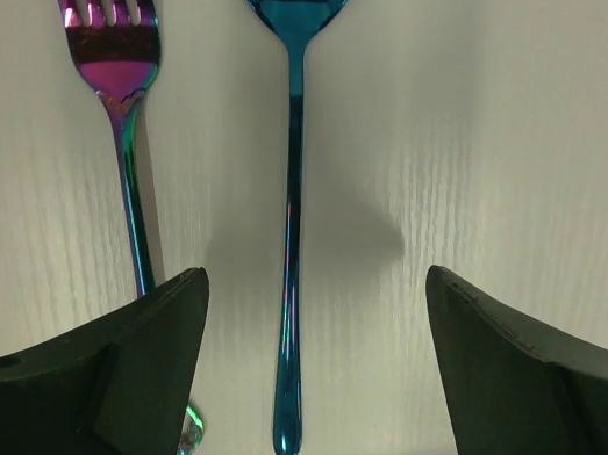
Find the distance between the point at 152,363 and the point at 477,418. (Unit: centimeters) Round it. Answer: 7
What's the camera depth reading for the point at 152,363? (Unit: centimeters) Round it. Answer: 10
Quick one: depth of the point at 362,26? (Unit: centimeters) Round it. Answer: 14
What's the depth of the point at 606,6 in this frame? (Unit: centimeters) Round it. Answer: 14
When you look at this picture and think about how far things are from the camera, which would you say is nearer, the point at 477,418 or the point at 587,78? Answer: point at 477,418
